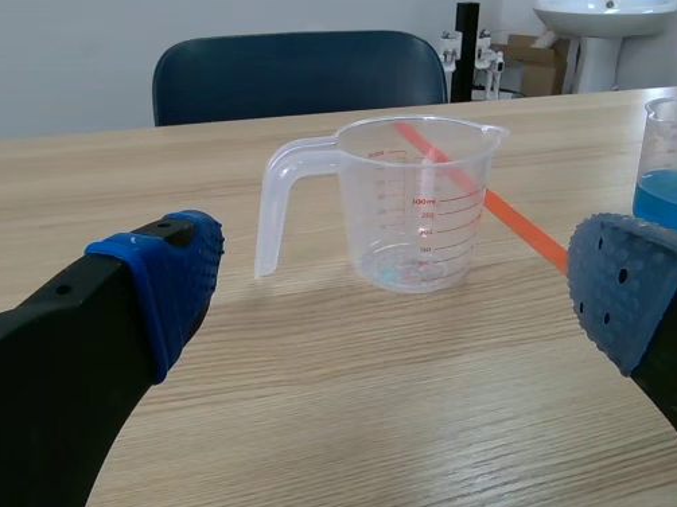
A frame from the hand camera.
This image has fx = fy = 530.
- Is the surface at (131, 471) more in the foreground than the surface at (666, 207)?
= Yes.
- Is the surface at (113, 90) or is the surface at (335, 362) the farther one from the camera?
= surface at (113, 90)
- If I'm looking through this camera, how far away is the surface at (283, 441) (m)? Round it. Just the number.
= 0.22
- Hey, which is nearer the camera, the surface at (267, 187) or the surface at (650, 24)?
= surface at (267, 187)
